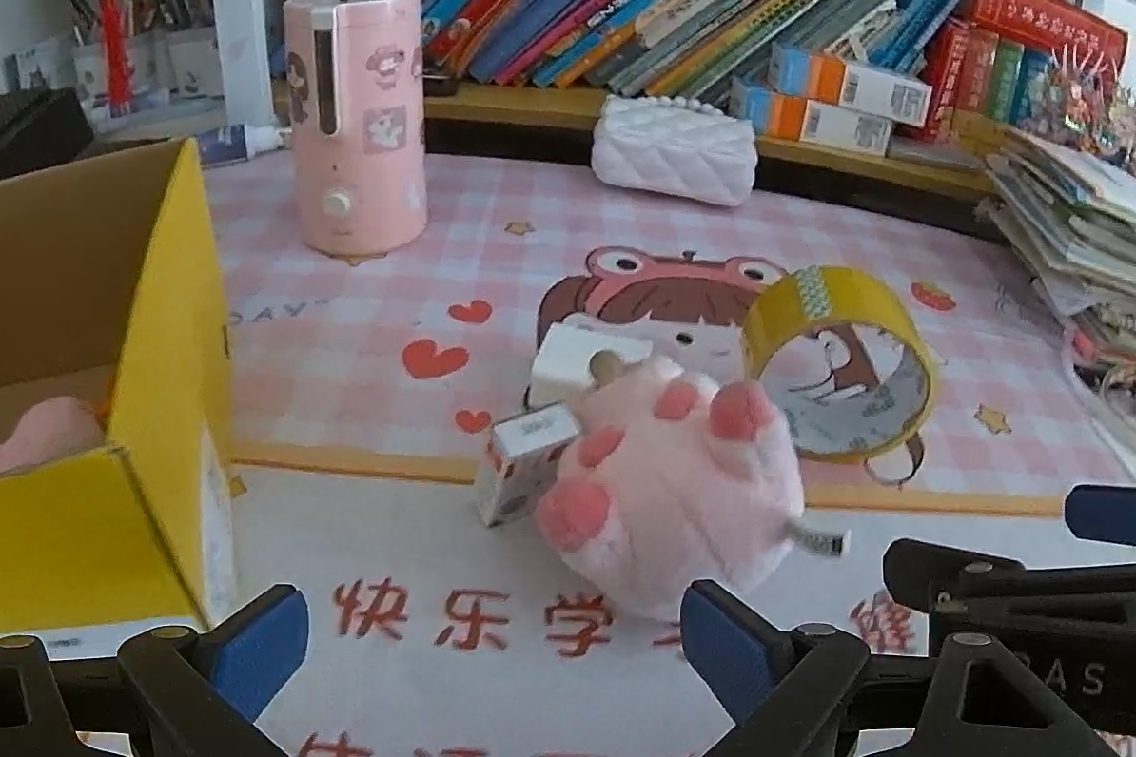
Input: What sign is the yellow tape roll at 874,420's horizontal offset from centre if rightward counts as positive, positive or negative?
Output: Positive.
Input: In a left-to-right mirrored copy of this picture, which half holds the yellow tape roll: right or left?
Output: Left.
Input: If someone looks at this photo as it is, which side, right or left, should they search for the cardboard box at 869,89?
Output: Right.
